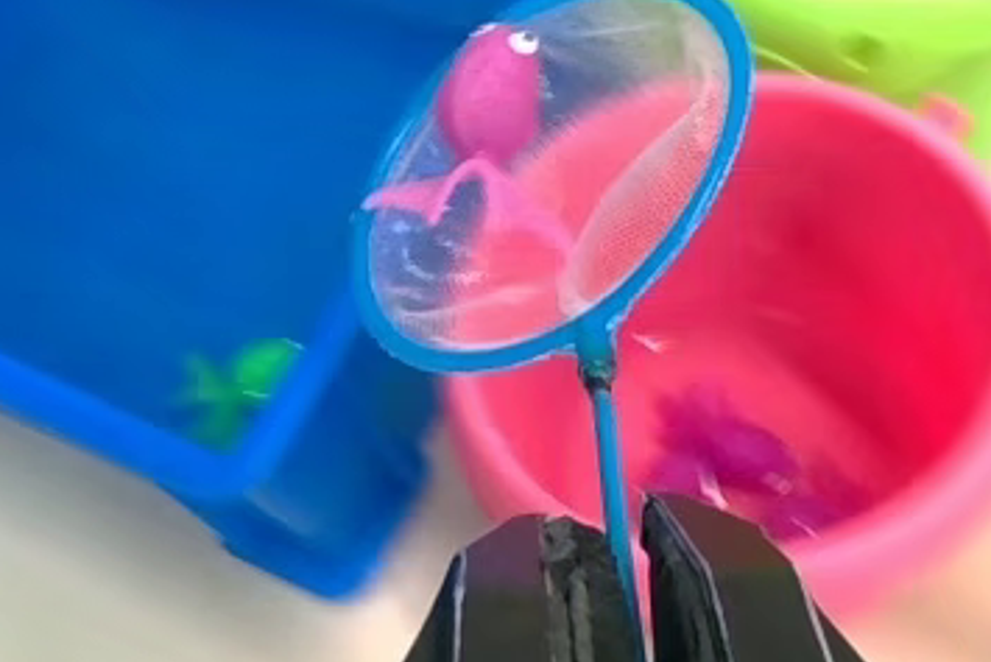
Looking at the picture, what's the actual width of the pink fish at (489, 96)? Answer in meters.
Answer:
0.017 meters or so.
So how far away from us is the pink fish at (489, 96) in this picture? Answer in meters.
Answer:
It's 0.181 meters away.
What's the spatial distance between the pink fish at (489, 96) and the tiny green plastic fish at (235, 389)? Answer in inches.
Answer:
Around 6.1 inches, point to point.
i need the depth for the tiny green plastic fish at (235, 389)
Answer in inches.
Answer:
I'd estimate 12.2 inches.
